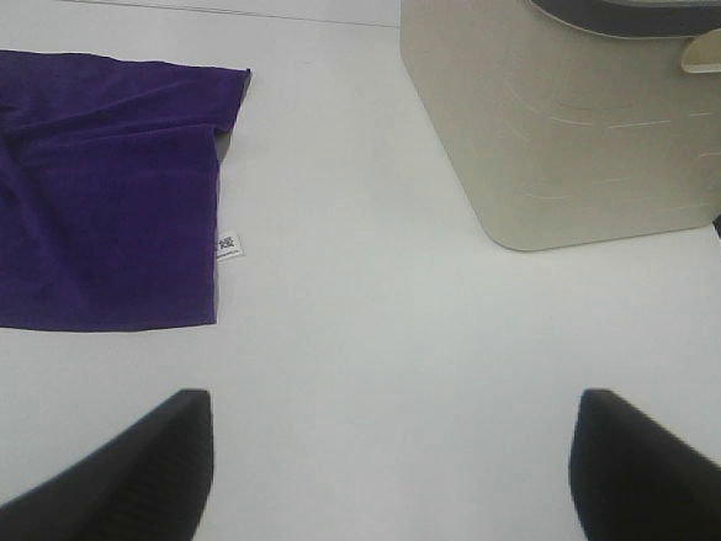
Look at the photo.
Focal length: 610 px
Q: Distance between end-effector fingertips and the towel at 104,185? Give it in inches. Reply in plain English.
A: Approximately 17.0 inches.
